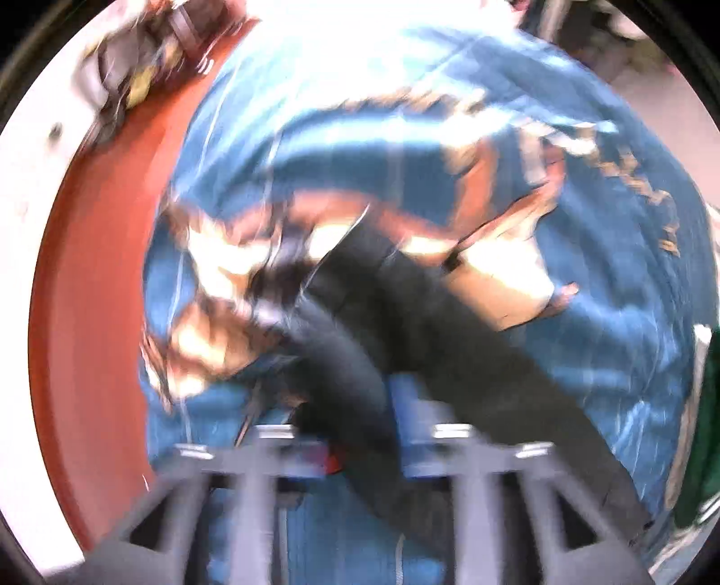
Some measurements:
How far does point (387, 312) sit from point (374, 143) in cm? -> About 9.0 cm
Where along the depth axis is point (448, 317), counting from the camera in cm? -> About 11.6 cm
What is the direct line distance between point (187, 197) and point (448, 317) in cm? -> About 15.6 cm
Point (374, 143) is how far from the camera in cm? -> About 12.9 cm
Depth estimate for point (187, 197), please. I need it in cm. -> About 12.9 cm
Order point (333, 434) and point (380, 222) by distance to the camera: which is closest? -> Point (333, 434)
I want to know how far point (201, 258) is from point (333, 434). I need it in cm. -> About 10.6 cm
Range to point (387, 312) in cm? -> About 11.3 cm
